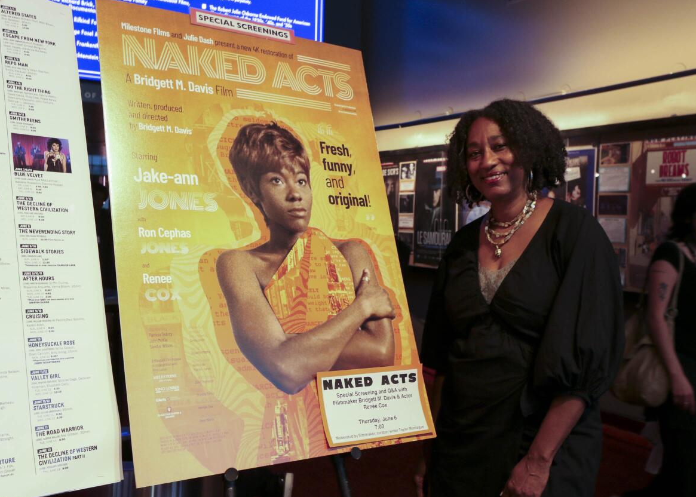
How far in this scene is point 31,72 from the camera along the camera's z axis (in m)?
1.11

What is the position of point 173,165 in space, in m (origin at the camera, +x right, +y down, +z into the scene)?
(-0.36, -0.17, 1.20)

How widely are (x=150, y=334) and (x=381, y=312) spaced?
1.77 ft

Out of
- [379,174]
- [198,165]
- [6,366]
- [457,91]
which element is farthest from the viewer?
[457,91]

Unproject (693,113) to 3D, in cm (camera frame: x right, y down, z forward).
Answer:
(213, -83, 354)

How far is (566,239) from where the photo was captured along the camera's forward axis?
4.58ft

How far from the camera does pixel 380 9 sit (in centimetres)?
609

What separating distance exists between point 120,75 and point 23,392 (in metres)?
0.64

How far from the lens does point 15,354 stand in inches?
39.9

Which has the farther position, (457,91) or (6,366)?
(457,91)

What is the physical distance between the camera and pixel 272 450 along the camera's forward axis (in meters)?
1.15

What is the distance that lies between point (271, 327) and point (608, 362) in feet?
2.59

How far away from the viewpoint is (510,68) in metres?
4.73

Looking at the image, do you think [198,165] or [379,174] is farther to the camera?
[379,174]

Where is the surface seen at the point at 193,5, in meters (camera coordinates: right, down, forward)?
(-0.60, -0.94, 2.22)

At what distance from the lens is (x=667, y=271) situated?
2.55m

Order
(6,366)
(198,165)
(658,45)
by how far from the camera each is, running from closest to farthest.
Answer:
(6,366), (198,165), (658,45)

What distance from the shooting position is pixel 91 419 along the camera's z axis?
1071 millimetres

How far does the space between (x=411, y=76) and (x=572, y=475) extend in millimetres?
4921

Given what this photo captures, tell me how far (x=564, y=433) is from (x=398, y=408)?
0.40 metres

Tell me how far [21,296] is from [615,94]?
396cm

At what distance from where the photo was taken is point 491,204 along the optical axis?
1567 mm

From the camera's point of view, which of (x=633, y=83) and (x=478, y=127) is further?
(x=633, y=83)
